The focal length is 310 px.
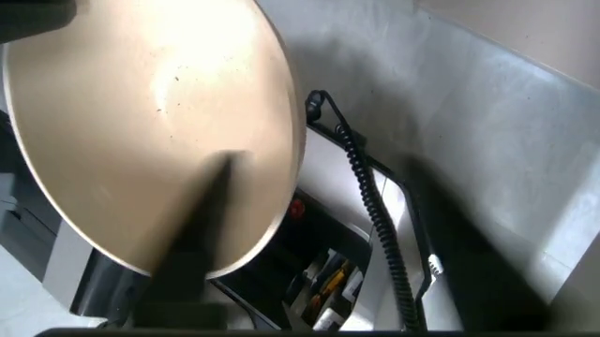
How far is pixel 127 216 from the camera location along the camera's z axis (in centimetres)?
15.2

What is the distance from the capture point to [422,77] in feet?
1.90

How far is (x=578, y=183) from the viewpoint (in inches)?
20.42

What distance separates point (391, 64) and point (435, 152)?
0.19 m

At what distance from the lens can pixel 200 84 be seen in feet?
0.49

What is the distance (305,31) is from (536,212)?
0.57 meters

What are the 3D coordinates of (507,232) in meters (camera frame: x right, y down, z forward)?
(0.392, 0.121, 0.580)

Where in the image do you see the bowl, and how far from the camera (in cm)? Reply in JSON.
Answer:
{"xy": [141, 111], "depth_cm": 15.7}

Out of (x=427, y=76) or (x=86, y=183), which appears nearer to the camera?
(x=86, y=183)

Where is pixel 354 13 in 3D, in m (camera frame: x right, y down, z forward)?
(0.106, -0.309, 0.606)

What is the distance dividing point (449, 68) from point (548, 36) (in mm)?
148

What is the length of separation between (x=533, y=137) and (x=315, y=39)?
0.45m

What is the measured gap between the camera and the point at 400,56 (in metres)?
0.59

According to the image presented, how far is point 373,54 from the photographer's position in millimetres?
609

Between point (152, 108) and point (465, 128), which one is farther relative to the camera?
point (465, 128)

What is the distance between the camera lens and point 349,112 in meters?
0.66

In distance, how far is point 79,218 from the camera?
0.14 m

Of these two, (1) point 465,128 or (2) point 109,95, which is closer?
(2) point 109,95
